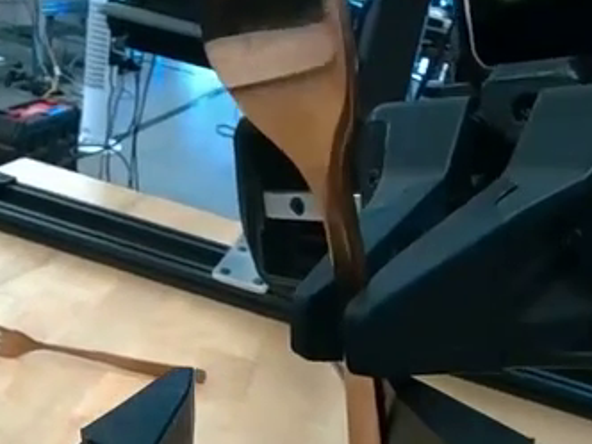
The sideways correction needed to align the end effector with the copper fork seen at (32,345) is 16 cm left.
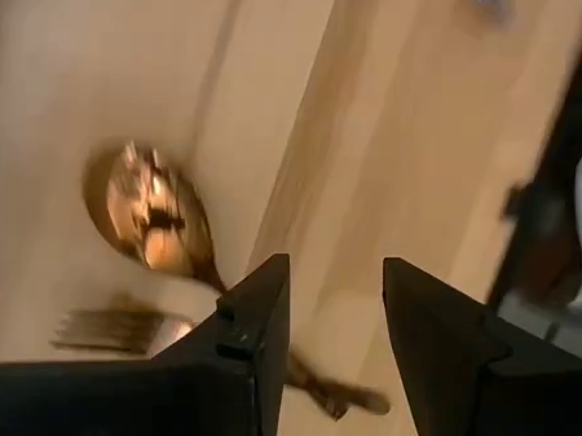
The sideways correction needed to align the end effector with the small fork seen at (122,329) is 9 cm left.
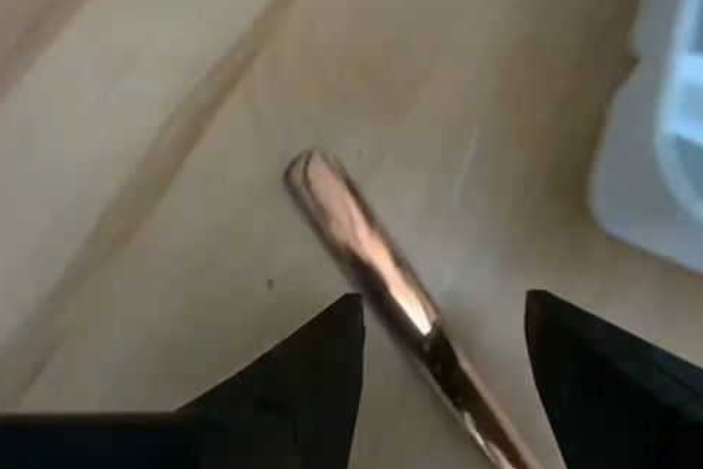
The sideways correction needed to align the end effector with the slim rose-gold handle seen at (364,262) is 2 cm left.
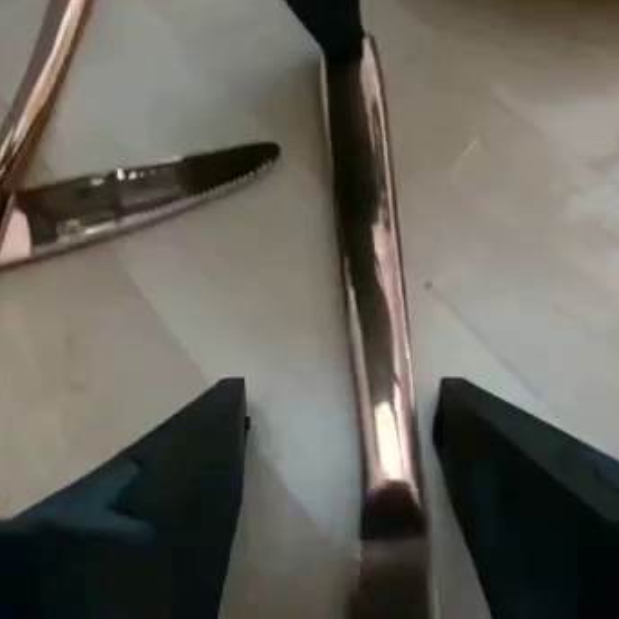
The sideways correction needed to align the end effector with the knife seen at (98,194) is 5 cm left.
